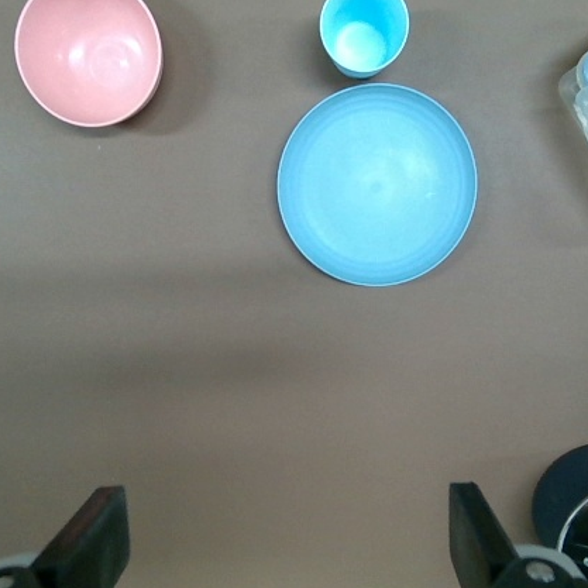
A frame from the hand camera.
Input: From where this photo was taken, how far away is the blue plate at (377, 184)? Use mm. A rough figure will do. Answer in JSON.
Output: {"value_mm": 564}
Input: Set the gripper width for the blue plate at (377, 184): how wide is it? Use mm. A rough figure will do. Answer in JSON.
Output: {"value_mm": 203}
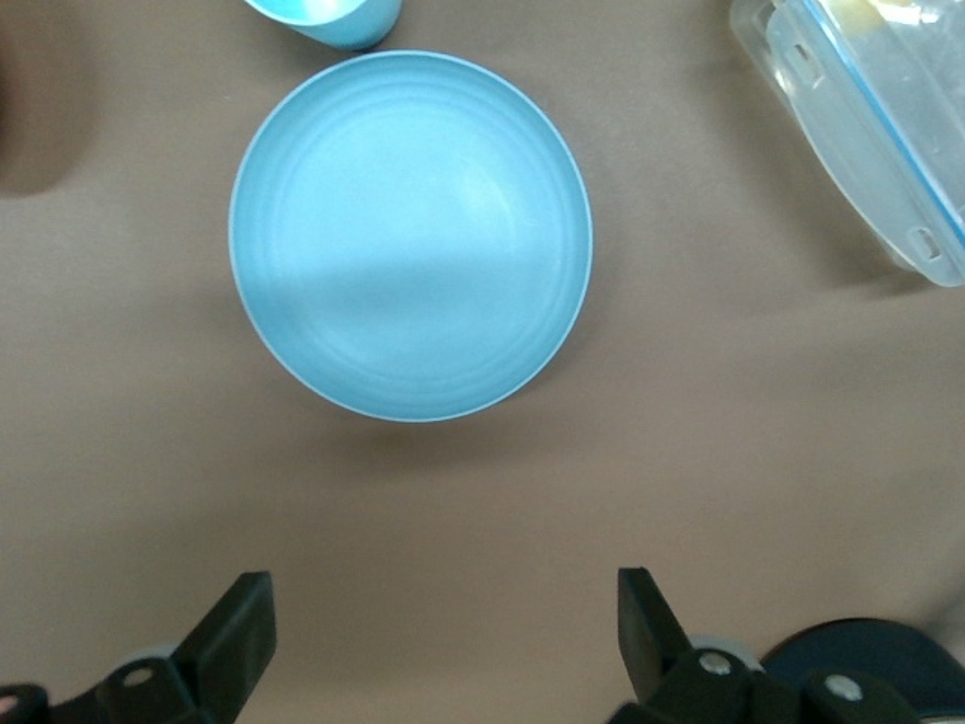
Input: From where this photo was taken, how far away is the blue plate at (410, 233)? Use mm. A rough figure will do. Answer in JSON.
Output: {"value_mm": 339}
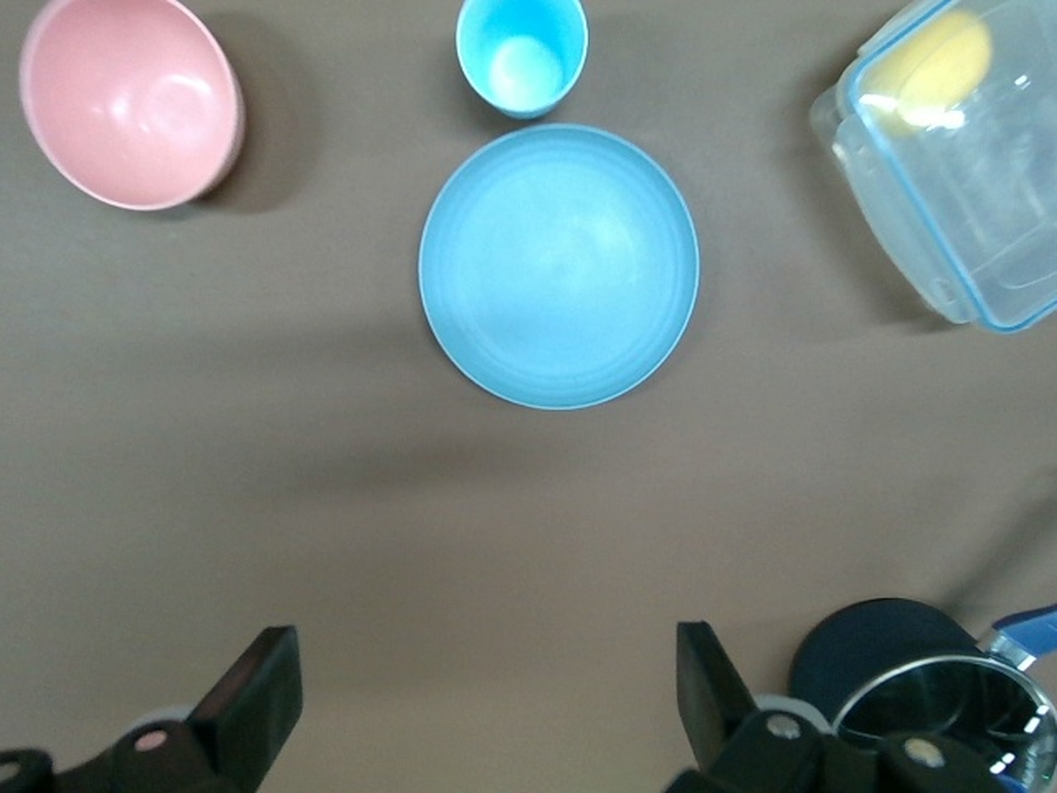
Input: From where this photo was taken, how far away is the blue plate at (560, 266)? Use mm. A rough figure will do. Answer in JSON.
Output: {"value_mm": 474}
